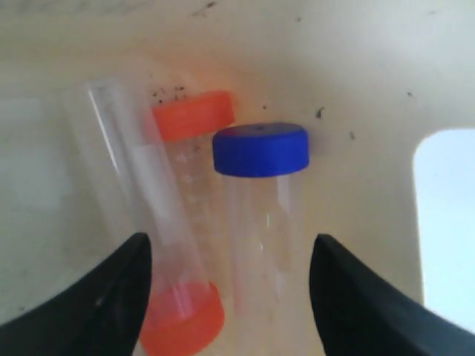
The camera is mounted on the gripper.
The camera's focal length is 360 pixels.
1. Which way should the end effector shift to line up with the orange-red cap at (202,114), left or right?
left
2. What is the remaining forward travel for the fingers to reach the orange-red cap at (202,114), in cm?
around 3.1 centimetres
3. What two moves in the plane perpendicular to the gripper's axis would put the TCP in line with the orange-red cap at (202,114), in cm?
left: 1.2 centimetres; up: 4.1 centimetres
